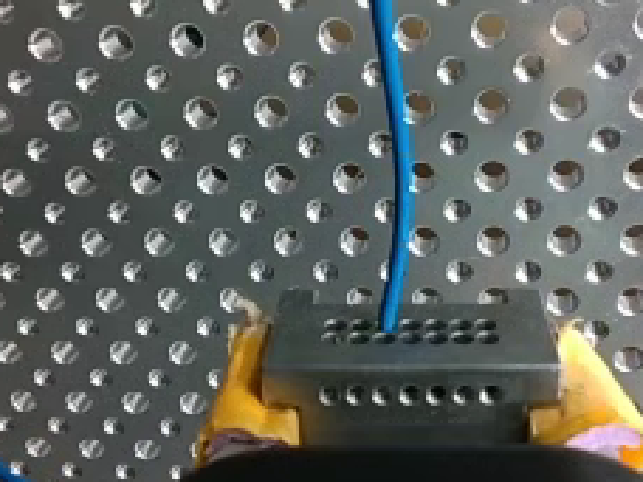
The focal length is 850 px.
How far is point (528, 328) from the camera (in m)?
0.124
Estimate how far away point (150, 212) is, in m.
0.252
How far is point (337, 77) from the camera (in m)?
0.227
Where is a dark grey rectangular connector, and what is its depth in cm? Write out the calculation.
Position in the image: (435, 381)
Edge pixels: (263, 367), (559, 367)
Apparent size = 559 - 263 = 296 px
Real size ~ 4.1 cm
Depth = focal length * real size / apparent size = 850 * 4.1 / 296 = 11.8 cm
